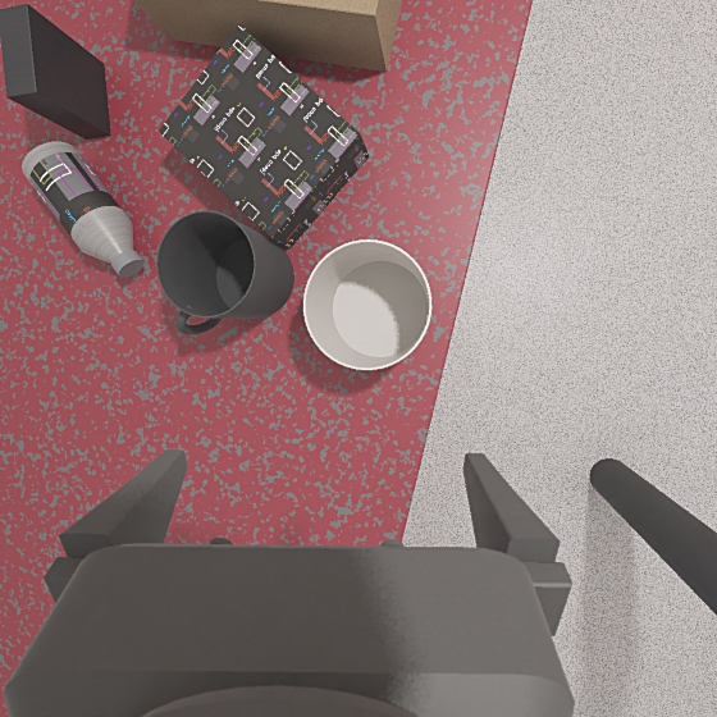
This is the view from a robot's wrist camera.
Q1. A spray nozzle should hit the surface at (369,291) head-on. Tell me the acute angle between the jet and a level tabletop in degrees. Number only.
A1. 90

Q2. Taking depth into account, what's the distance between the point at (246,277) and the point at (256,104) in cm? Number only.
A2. 17.2

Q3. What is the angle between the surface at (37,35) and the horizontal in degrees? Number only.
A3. 90

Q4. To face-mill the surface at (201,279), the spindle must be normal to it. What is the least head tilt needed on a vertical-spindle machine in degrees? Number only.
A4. 89

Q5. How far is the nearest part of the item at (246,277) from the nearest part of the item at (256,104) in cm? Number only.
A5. 0.5

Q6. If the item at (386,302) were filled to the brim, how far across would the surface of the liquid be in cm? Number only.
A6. 10.9

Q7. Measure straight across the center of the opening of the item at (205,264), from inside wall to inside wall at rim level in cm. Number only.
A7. 9.1

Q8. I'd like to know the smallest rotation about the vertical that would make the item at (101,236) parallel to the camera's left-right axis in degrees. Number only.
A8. 51

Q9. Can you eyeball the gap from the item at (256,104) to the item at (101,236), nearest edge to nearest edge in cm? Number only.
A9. 9.4

